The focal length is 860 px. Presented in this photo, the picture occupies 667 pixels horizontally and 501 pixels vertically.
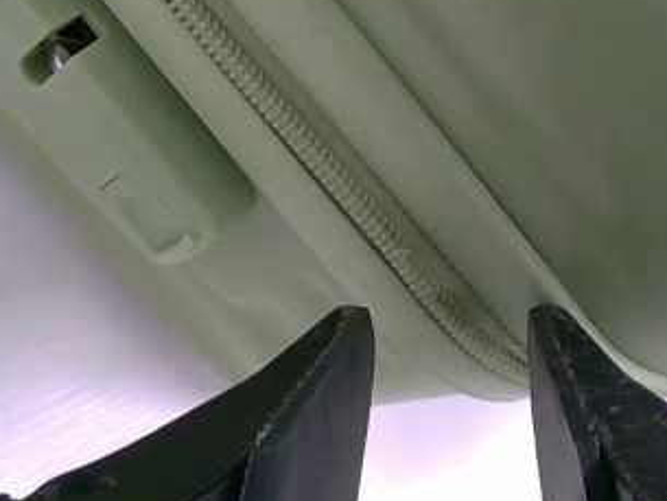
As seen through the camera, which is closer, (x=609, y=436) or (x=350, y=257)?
(x=609, y=436)

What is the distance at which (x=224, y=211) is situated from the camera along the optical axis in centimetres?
15.8

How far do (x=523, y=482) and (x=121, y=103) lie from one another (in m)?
0.23

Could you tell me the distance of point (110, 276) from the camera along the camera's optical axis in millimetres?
236

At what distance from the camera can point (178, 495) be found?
72 millimetres

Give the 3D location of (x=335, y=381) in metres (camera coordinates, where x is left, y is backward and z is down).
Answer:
(0.000, -0.120, 0.018)

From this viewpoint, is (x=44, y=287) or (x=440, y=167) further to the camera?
(x=44, y=287)

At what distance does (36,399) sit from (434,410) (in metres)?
0.13

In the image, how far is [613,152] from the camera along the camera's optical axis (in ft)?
0.40

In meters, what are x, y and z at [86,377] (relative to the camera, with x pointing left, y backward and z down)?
(0.062, -0.230, 0.032)

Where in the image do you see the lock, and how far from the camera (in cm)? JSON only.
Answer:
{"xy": [47, 42], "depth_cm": 15.2}

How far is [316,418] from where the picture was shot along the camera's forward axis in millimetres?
107

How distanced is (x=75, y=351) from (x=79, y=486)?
0.16 metres

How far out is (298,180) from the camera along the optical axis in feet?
0.47

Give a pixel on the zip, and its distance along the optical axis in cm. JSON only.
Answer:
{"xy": [278, 117], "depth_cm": 13.9}

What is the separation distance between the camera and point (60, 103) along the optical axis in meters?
0.15

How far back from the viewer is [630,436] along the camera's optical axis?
0.08m

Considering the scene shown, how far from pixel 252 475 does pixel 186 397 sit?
16.4cm

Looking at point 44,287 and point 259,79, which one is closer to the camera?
point 259,79
